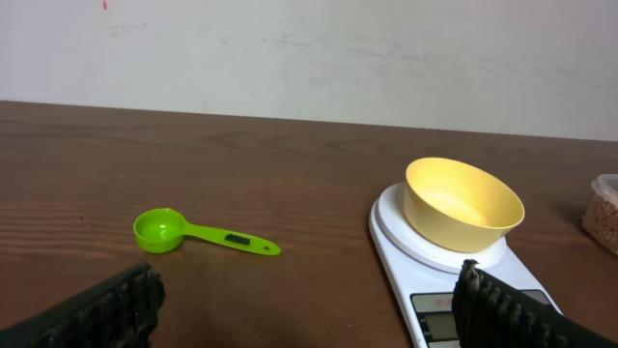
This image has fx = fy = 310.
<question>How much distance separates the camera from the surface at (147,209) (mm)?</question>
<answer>approx. 349 mm</answer>
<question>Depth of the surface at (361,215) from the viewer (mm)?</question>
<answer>approx. 395 mm</answer>
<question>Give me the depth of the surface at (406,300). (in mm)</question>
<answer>approx. 270 mm</answer>
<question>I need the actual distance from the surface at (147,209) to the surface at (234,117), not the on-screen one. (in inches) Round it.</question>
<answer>approx. 11 in</answer>
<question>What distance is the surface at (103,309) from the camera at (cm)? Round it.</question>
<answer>approx. 7 cm</answer>
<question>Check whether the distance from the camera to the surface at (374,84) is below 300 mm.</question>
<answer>no</answer>
